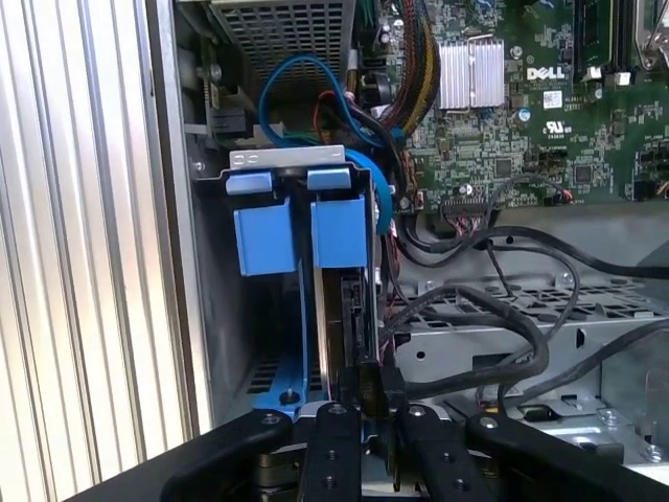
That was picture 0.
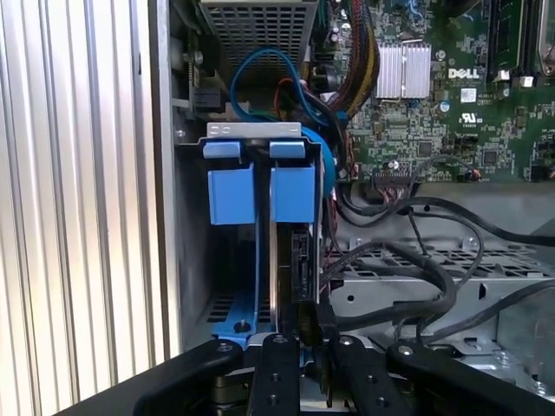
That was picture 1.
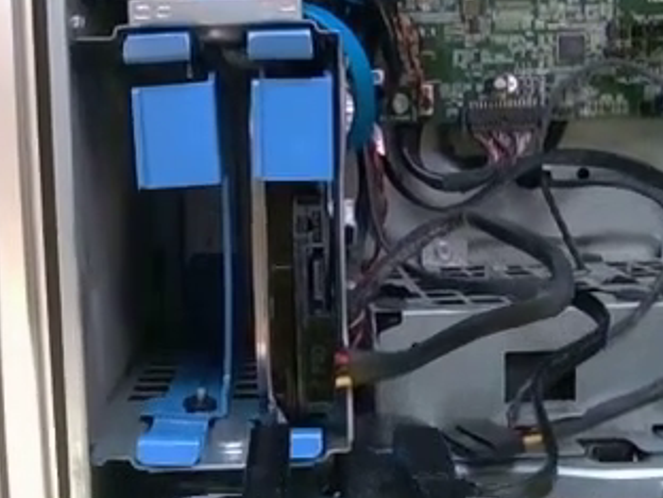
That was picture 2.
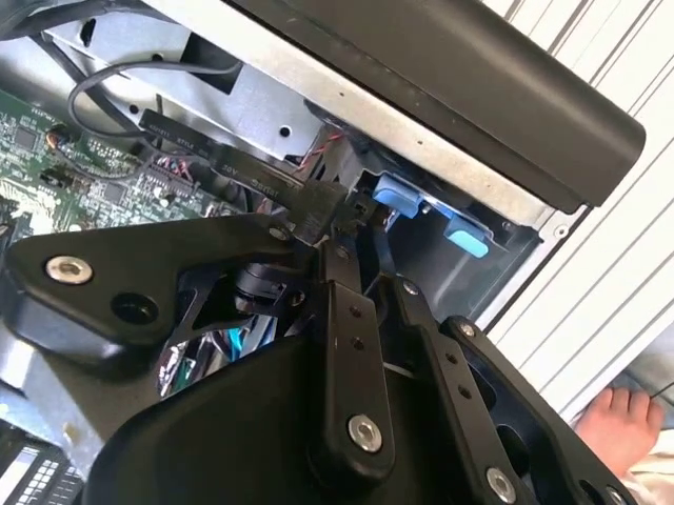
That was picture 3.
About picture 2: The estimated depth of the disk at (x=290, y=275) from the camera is 22.5 centimetres.
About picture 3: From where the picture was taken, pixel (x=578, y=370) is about 40.0 centimetres away.
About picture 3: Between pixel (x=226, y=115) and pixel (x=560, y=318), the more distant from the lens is pixel (x=560, y=318).
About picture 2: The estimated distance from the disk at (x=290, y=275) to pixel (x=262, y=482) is 9.8 centimetres.
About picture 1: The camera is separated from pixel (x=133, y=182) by 31.9 centimetres.
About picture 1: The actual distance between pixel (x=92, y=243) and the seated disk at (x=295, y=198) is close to 25.1 centimetres.
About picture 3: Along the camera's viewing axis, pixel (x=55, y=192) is 27.4 centimetres out.
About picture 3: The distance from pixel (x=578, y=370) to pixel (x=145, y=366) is 43.6 centimetres.
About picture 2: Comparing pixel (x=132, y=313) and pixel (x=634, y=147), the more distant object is pixel (x=634, y=147).
